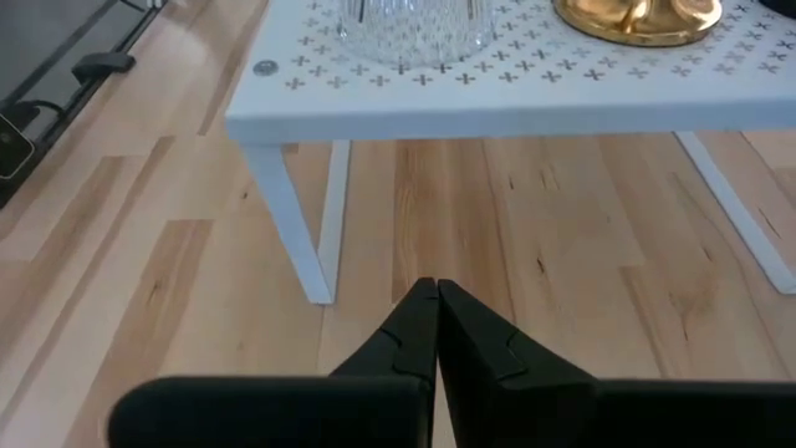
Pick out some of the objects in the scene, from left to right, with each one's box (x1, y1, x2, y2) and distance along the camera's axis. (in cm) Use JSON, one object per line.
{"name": "black object", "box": [72, 52, 136, 85], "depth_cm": 42.8}
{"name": "clear glass vase", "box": [338, 0, 494, 67], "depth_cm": 16.5}

